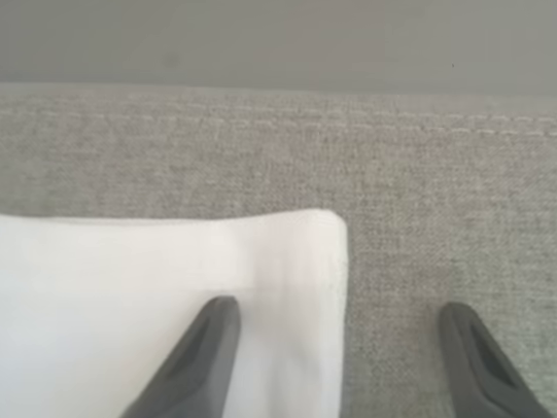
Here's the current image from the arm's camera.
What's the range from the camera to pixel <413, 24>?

Roughly 50.7cm.

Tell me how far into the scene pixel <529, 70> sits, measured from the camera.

Roughly 48.5cm.

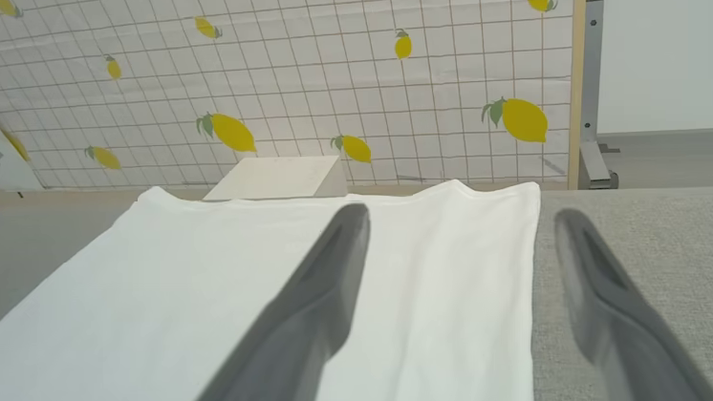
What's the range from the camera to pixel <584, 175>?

Roughly 86.5cm.

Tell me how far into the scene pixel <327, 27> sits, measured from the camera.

Roughly 82.9cm.

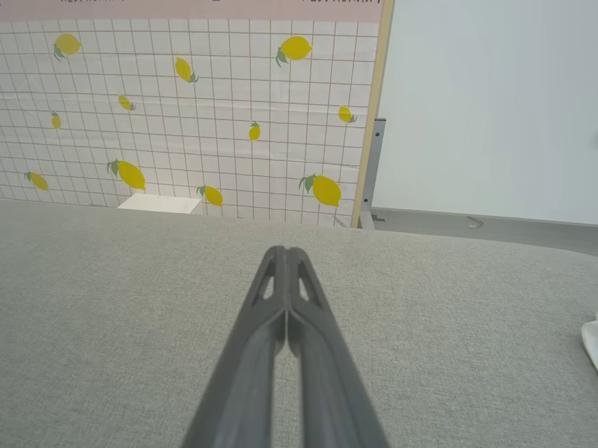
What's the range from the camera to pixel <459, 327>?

Roughly 30.1cm.

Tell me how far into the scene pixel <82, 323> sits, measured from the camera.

Roughly 27.1cm.

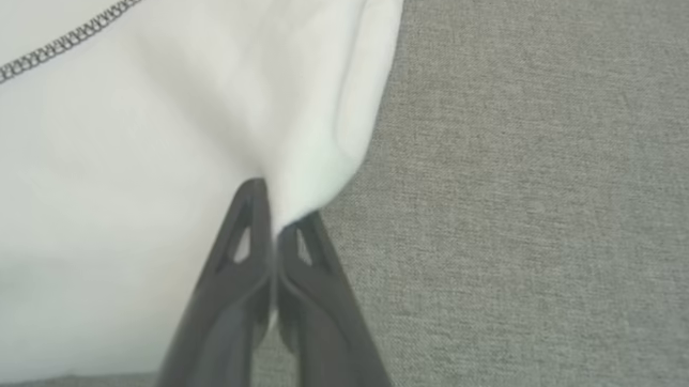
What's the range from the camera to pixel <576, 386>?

Roughly 17.4cm.

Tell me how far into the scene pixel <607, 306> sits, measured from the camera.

Roughly 18.6cm.

